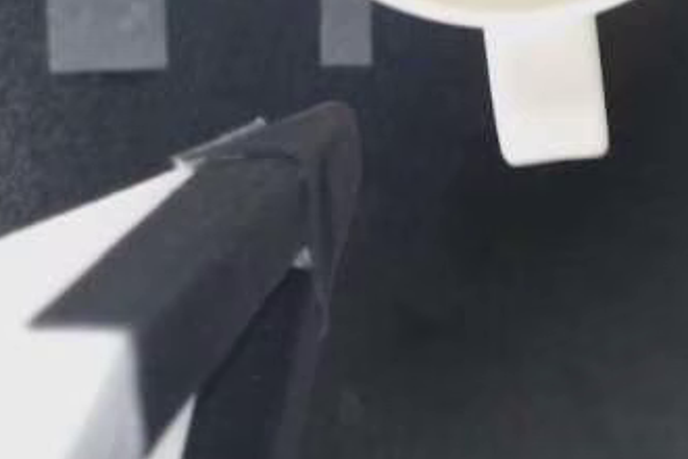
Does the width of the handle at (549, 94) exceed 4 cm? no
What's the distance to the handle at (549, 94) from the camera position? The camera is 18 cm from the handle at (549, 94).
